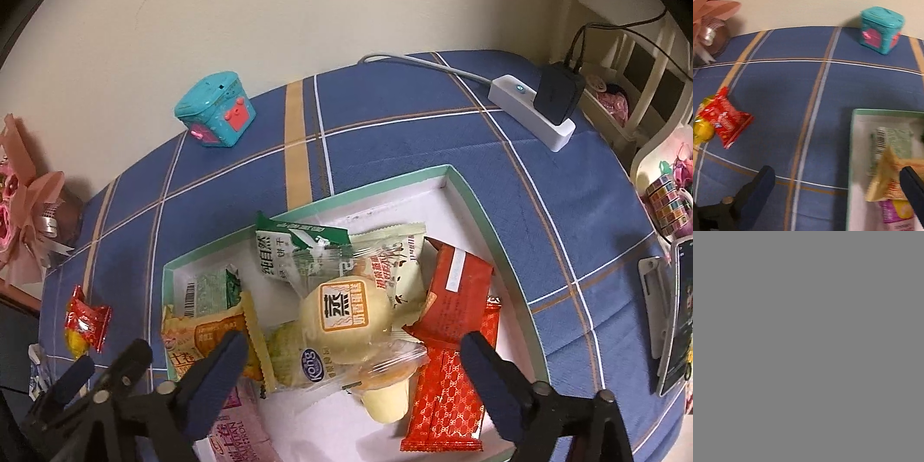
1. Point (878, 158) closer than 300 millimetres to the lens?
Yes.
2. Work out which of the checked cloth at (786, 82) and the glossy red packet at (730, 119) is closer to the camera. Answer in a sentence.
In this photo, of the checked cloth at (786, 82) and the glossy red packet at (730, 119), the one closer to the camera is the glossy red packet.
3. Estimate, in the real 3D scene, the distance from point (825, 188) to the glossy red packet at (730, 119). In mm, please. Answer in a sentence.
The straight-line distance between point (825, 188) and the glossy red packet at (730, 119) is 178 millimetres.
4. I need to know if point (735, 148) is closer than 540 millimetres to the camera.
Yes.
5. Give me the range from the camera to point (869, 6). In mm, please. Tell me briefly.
From the lens, point (869, 6) is about 295 millimetres away.
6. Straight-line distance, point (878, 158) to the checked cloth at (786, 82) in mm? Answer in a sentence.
As the crow flies, point (878, 158) to the checked cloth at (786, 82) is 207 millimetres.
